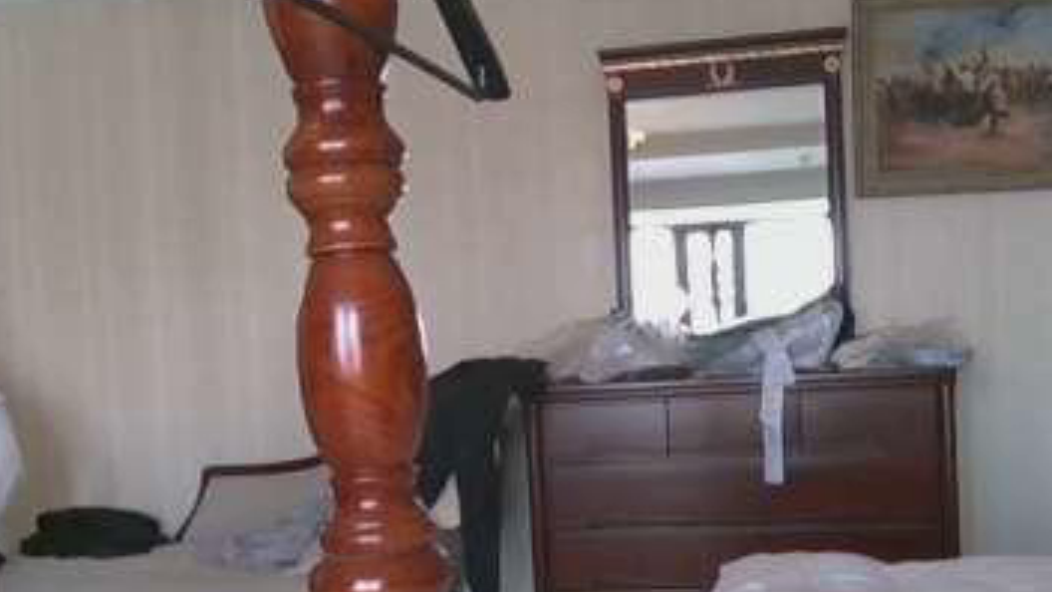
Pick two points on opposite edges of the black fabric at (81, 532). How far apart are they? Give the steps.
Actual span ~ 41.3 cm
Edge pixels: (34, 532), (159, 532)
Span in the image = 159 - 34 = 125 px
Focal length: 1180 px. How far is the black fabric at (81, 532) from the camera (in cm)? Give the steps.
Distance from the camera = focal length * actual span / span in the image = 1180 * 41.3 / 125 = 389.9 cm
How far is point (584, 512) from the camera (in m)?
3.349
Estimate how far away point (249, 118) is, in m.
3.954
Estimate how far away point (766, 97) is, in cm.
359.3
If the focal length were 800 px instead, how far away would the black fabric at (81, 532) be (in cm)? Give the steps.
Distance from the camera = focal length * actual span / span in the image = 800 * 41.3 / 125 = 264.3 cm
